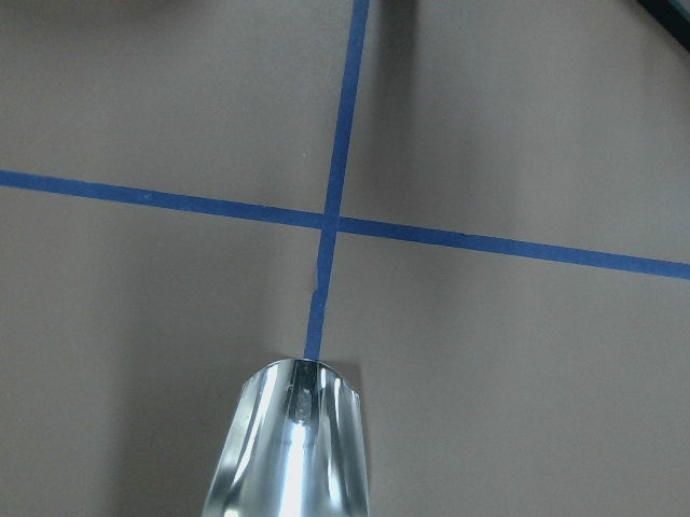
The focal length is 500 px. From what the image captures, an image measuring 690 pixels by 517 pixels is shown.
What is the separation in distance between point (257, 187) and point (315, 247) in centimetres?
5.4

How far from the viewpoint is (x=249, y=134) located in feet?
1.06

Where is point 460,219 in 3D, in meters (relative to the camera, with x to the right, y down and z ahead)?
(0.075, -0.025, 0.328)

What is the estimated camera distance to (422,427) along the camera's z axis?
0.33 meters

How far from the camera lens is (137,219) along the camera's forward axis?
0.32 metres

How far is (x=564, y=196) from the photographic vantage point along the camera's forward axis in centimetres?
33.1

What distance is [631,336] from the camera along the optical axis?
1.089 feet

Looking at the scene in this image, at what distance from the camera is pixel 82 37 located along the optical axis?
1.054 ft

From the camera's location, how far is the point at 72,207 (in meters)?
0.32

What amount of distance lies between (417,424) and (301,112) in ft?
0.72

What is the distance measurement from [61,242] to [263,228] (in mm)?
129

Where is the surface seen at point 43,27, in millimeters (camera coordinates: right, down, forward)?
(-195, -148, 320)

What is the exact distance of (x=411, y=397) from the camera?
1.070 ft

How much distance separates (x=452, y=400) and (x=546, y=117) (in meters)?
0.20

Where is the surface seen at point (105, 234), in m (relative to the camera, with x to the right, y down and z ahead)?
(-0.155, -0.015, 0.320)

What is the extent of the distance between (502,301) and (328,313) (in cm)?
11.5

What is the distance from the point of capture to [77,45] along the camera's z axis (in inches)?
12.64

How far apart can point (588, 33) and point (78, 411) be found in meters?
0.42
